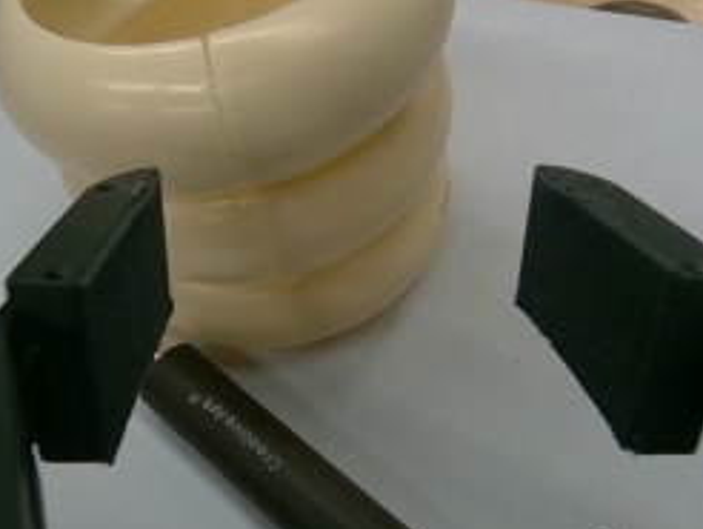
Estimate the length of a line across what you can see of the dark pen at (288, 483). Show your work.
True size: about 1.8 cm
Endpoints: (264, 512), (316, 450)
Apparent size = sqrt((316 - 264)^2 + (512 - 450)^2) = 81 px
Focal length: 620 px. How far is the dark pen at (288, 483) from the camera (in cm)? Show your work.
Depth = focal length * true size / apparent size = 620 * 1.8 / 81 = 13.8 cm
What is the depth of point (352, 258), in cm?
15.3
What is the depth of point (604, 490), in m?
0.142
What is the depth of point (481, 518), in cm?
14.2
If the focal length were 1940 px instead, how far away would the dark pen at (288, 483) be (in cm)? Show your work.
Depth = focal length * true size / apparent size = 1940 * 1.8 / 81 = 43.1 cm
